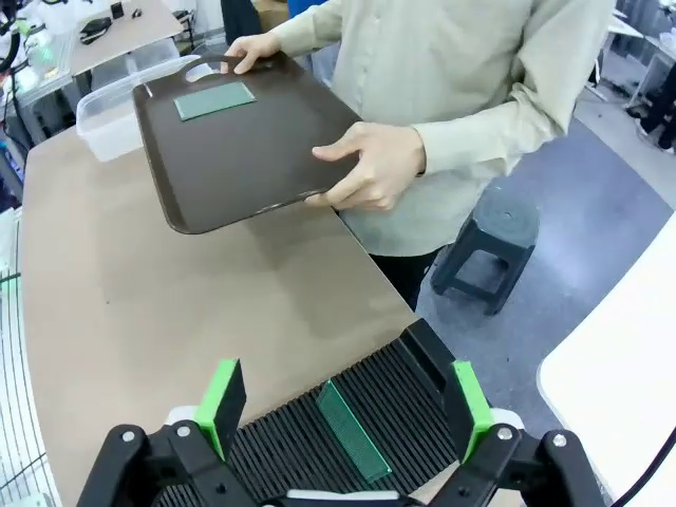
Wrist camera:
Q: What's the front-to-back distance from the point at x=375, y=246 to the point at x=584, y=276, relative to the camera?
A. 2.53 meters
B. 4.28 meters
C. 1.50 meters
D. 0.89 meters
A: D. 0.89 meters
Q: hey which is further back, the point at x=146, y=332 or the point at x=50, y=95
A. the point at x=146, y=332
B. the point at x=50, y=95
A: B. the point at x=50, y=95
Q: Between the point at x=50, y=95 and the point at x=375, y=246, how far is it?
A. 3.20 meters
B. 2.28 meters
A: B. 2.28 meters
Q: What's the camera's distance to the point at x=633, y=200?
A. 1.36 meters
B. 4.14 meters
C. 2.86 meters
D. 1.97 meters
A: D. 1.97 meters
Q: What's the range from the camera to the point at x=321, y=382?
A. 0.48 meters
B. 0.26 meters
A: A. 0.48 meters
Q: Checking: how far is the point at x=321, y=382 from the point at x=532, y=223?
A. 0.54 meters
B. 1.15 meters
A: B. 1.15 meters
